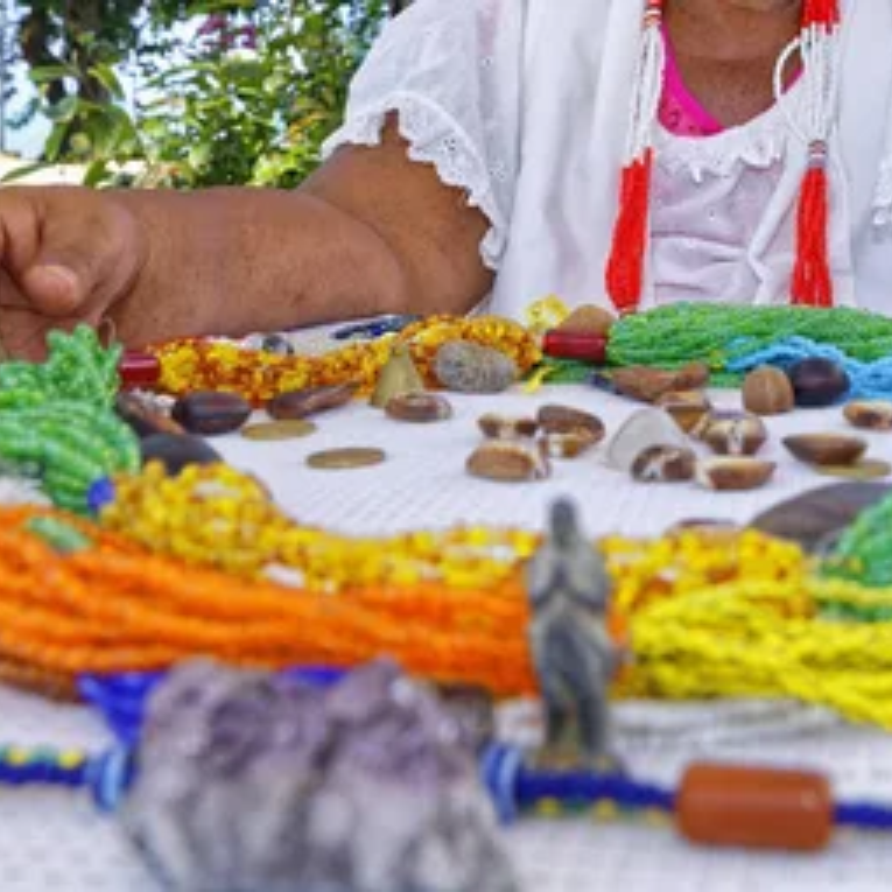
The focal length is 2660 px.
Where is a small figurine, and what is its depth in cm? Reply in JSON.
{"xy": [571, 645], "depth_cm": 64.8}
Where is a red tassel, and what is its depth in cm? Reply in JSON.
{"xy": [631, 236], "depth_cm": 143.3}
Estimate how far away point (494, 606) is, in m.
0.693
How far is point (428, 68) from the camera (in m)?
1.440
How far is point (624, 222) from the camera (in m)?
1.437
